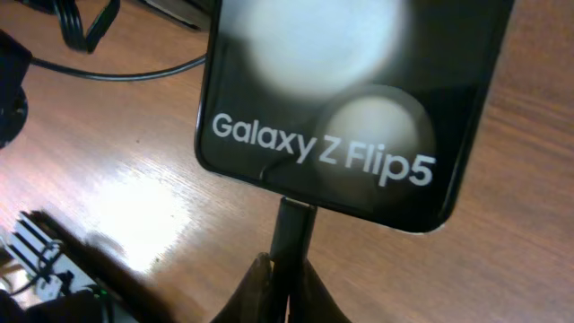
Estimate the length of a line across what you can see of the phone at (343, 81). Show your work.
Physical span ≈ 7.2 cm
Opposite edges: (209, 43), (478, 121)
Apparent span = √((478 − 209)² + (121 − 43)²) = 280 px
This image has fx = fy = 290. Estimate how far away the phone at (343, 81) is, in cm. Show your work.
Depth = focal length × physical span / apparent span = 290 × 7.2 / 280 = 7.5 cm
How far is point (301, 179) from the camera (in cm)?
7.7
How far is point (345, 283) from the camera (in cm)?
26.7
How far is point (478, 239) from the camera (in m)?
0.235
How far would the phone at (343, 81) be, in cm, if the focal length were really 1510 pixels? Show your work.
Depth = focal length × physical span / apparent span = 1510 × 7.2 / 280 = 38.8 cm
